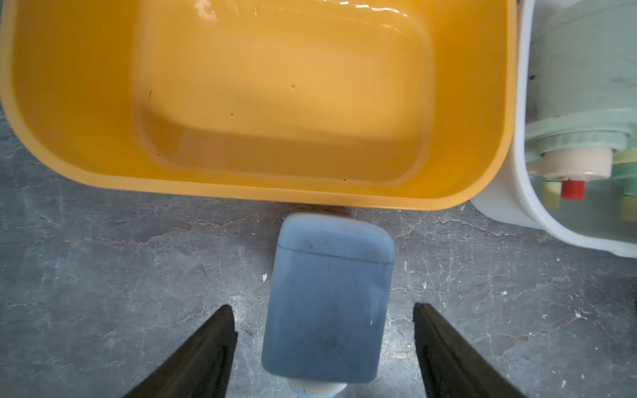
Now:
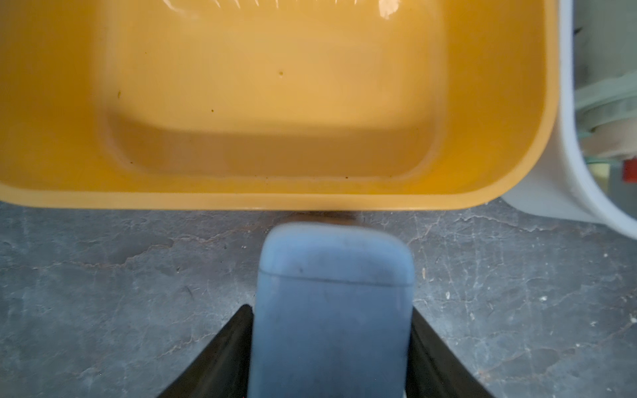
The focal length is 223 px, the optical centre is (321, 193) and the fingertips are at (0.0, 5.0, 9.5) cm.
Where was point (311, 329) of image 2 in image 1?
[315, 291]
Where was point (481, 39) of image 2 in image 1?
[461, 73]
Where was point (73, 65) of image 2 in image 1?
[115, 67]
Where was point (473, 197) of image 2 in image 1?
[446, 201]
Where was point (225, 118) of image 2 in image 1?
[243, 121]
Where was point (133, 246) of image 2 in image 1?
[156, 227]
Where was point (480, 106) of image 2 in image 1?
[458, 128]
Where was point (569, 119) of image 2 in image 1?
[520, 145]
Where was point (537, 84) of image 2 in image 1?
[499, 115]
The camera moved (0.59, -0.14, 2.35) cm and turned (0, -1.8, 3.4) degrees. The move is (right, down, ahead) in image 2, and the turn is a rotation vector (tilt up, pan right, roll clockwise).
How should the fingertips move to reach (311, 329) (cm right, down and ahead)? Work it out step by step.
Same point in image 1: (315, 291)
Lens distortion: small
With the camera's turn undone = (315, 291) rotated by (0, 1.8, -3.4) degrees = (328, 291)
Shift in y = 291 - 329 = -38 px
Pixels from centre = 291 - 193 = 98 px
Depth = (focal length · move down - pixels from centre · move ahead) / shift = (223 · (-0.14) - 98 · 2.35) / (-38) = (-31.22 - 230.3) / (-38) = -261.52 / (-38) = 6.9 cm
Right of the camera ≈ -0.3 cm
Down from the camera ≈ 3.9 cm
Offset = (right, down, depth) - fingertips = (-0.3, 3.9, 6.9) - (0.0, 5.0, 9.5) = (-0.3, -1.1, -2.6) cm
Would the fingertips close on that exact spot? no
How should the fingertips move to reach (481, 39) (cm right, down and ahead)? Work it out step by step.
Same point in image 1: (461, 73)
Lens distortion: small
With the camera's turn undone = (461, 73) rotated by (0, 1.8, -3.4) degrees = (463, 62)
Shift in y = 62 - 39 = 23 px
Pixels from centre = 62 - 193 = -131 px
Depth = (focal length · move down - pixels from centre · move ahead) / shift = (223 · (-0.14) - (-131) · 2.35) / 23 = (-31.22 - (-307.85)) / 23 = 276.63 / 23 = 12.0 cm
Right of the camera ≈ 8.6 cm
Down from the camera ≈ -7.8 cm
Offset = (right, down, depth) - fingertips = (8.6, -7.8, 12.0) - (0.0, 5.0, 9.5) = (8.6, -12.8, 2.5) cm
Would the fingertips close on that exact spot? no
